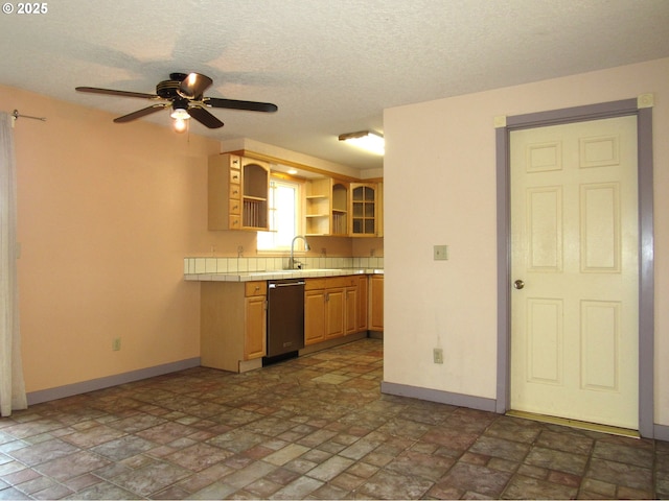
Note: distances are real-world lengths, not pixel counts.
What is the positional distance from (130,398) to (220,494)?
1.90 metres

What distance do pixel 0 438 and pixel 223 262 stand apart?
2.68 meters

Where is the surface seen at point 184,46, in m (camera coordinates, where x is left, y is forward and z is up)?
(0.91, 2.79, 1.24)

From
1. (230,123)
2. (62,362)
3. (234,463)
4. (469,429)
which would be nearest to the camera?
(234,463)

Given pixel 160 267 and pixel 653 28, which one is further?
pixel 160 267

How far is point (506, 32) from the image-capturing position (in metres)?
2.63

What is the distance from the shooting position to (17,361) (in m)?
3.39

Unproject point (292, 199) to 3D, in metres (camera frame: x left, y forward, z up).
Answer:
(0.59, 6.46, 0.71)

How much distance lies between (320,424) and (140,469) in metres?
1.17

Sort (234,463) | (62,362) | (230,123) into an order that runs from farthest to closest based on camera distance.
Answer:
1. (230,123)
2. (62,362)
3. (234,463)

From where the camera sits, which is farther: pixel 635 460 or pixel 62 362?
pixel 62 362

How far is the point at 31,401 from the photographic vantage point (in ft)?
11.6

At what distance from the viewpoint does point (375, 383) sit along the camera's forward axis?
418 cm

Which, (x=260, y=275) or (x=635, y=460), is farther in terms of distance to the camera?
(x=260, y=275)

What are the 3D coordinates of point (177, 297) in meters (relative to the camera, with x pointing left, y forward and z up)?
(1.61, 4.73, -0.49)

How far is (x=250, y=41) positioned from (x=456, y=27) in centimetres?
119

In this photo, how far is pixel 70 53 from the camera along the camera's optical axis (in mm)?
2902

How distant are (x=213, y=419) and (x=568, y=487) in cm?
223

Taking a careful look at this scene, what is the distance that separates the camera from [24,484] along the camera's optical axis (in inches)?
90.4

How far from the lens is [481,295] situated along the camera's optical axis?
3549 millimetres

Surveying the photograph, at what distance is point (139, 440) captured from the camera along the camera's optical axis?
2857mm

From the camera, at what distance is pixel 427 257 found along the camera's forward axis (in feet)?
12.5

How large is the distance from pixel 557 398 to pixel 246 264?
3.56 metres
